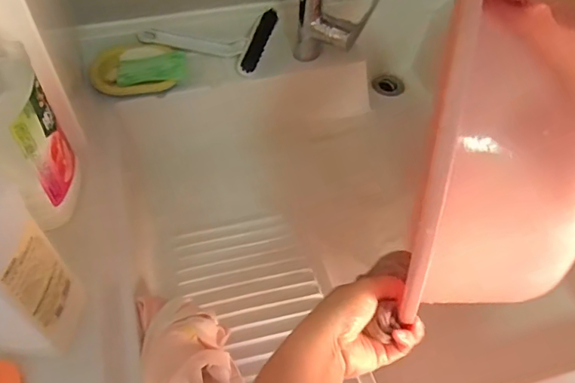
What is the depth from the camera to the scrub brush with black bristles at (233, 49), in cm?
75.9
